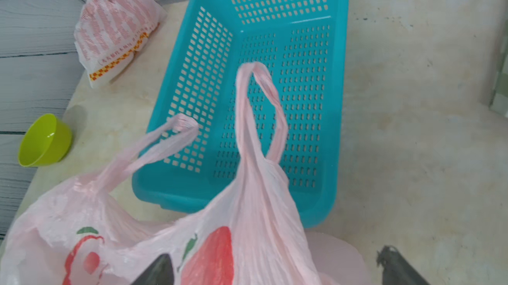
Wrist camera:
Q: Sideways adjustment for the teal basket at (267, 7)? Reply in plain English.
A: 1.0 inches left, approximately.
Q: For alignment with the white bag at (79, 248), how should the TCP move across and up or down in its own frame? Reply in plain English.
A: The gripper should go 6.7 inches left and 4.2 inches down.
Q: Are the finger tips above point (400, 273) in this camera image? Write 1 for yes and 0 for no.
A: 1.
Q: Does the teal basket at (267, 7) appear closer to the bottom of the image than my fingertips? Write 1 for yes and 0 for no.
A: 0.
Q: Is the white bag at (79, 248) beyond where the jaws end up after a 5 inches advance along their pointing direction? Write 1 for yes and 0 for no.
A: 0
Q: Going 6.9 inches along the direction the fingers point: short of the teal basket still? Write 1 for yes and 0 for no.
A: 1
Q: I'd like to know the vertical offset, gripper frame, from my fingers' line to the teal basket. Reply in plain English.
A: Estimate: 1.4 inches up.
